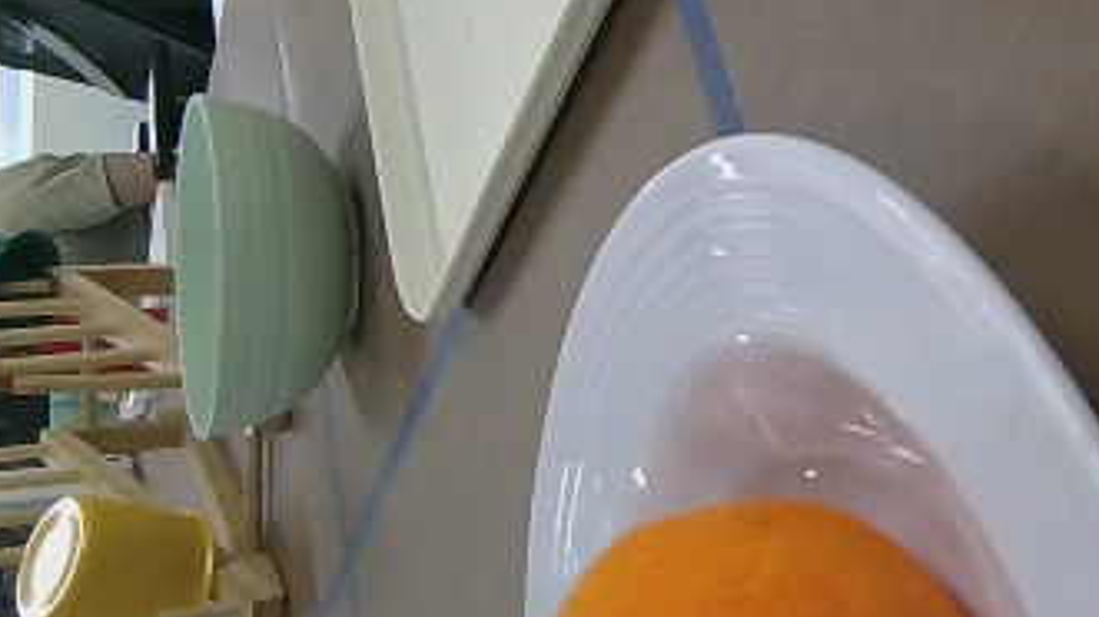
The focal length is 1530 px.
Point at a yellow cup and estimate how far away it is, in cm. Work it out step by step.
Pixel: (101, 565)
Opposite edges: (27, 548), (207, 595)
Size in the image = √((207 - 27)² + (595 - 548)²) = 186 px
Actual size ≈ 9.1 cm
Distance from the camera = focal length × actual size / size in the image = 1530 × 9.1 / 186 = 74.9 cm
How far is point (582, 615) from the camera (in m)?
0.205
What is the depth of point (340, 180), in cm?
60.2
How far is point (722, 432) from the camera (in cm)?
25.1
